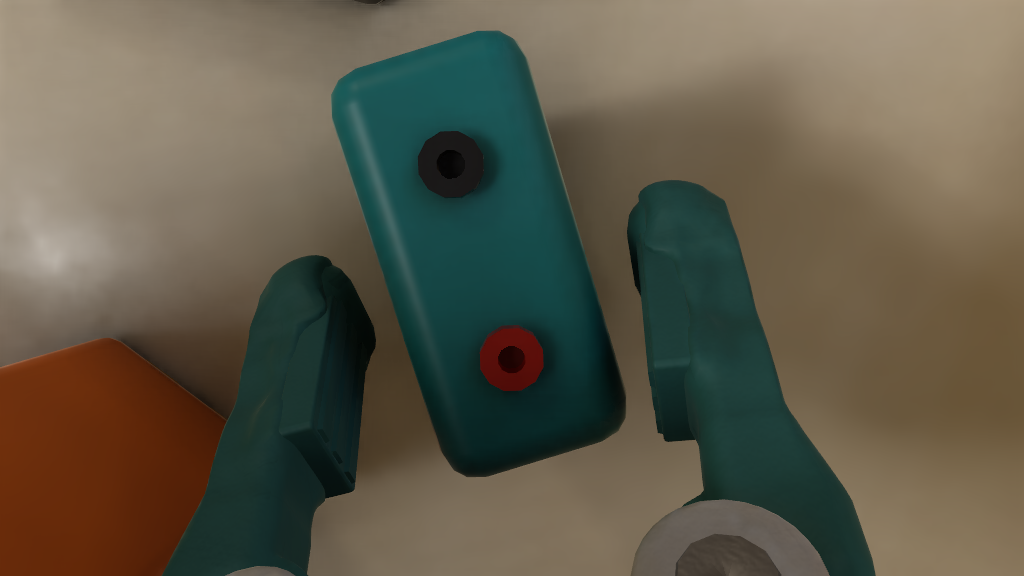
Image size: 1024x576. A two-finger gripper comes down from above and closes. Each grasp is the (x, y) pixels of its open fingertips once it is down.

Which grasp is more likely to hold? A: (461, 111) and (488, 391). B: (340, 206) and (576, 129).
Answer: B

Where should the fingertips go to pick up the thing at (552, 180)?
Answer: [[348, 296], [622, 210]]

